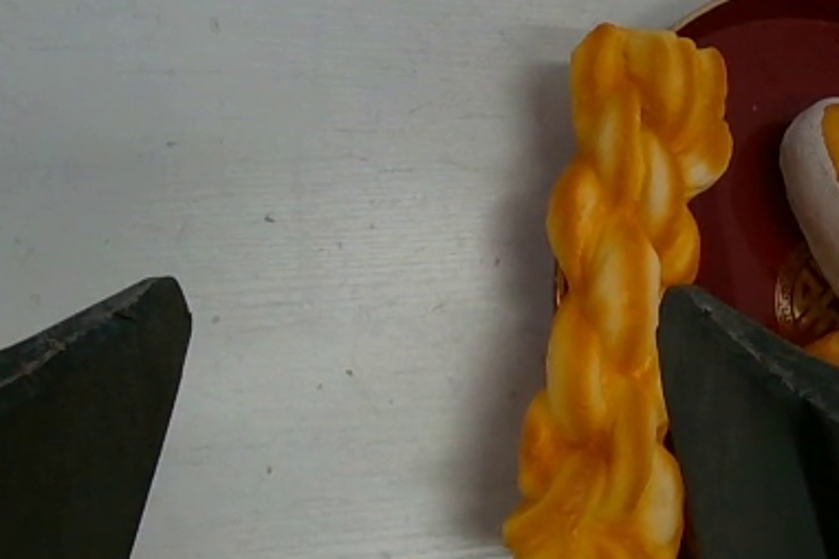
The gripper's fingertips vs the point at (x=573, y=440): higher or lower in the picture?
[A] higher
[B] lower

A

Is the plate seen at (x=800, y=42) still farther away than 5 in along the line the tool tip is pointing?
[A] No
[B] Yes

B

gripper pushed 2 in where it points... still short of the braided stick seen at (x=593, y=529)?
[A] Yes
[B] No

B

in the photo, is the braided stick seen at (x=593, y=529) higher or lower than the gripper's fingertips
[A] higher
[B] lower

B

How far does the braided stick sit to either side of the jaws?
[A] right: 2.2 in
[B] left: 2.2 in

A

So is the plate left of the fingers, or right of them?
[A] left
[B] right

B

